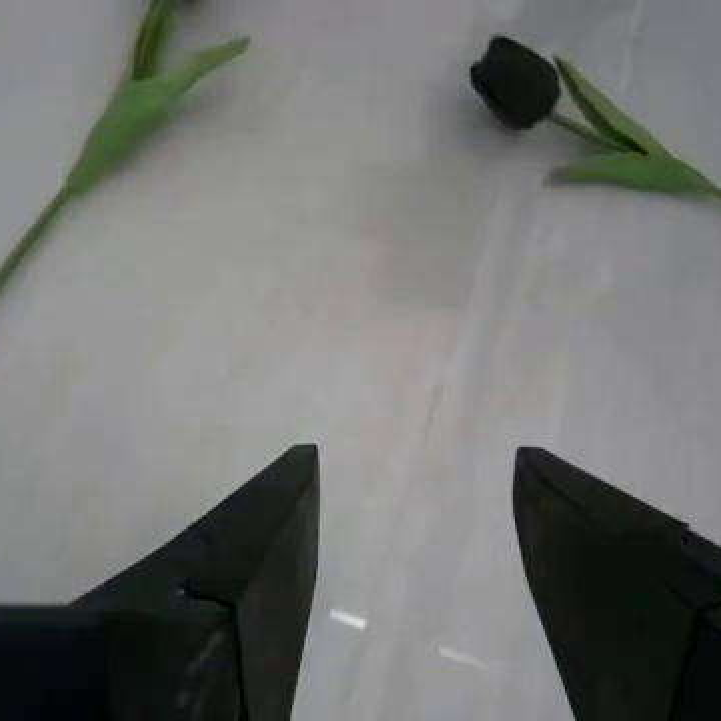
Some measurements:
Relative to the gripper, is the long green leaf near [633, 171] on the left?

no

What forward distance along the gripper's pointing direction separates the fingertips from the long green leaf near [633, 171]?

0.270 meters

